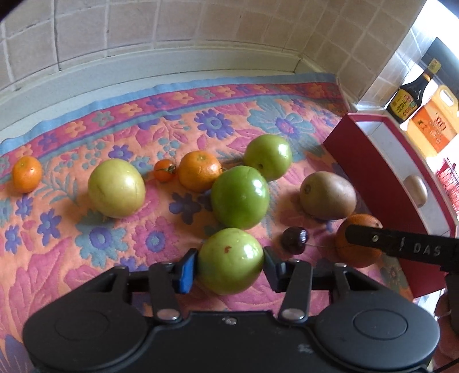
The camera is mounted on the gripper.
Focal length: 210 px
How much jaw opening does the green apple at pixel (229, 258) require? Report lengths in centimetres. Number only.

4.1

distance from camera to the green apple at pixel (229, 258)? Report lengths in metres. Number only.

0.124

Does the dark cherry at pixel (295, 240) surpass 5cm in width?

Nope

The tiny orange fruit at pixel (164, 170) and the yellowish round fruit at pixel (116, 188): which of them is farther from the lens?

tiny orange fruit

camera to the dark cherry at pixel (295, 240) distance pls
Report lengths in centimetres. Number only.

18.6

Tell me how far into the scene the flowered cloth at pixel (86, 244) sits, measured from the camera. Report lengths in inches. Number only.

5.7

